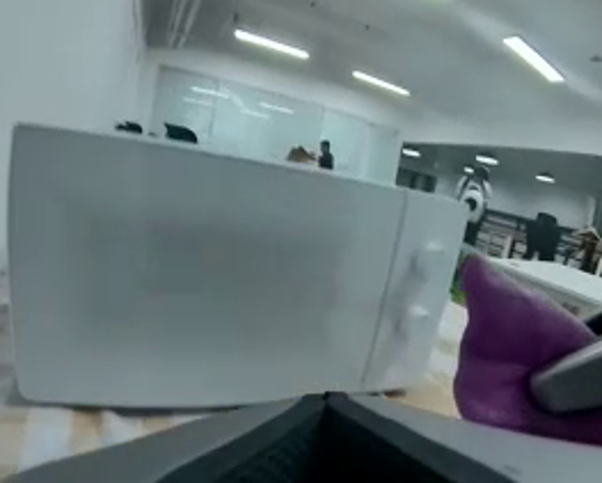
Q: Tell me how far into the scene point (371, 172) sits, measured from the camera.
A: approx. 221.7 inches
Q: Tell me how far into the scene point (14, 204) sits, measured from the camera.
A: approx. 8.9 inches
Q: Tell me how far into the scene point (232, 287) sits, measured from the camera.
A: approx. 12.1 inches
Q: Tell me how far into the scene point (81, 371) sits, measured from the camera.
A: approx. 10.8 inches
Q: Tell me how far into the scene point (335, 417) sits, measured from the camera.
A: approx. 3.9 inches
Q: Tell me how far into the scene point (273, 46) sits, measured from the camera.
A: approx. 198.5 inches
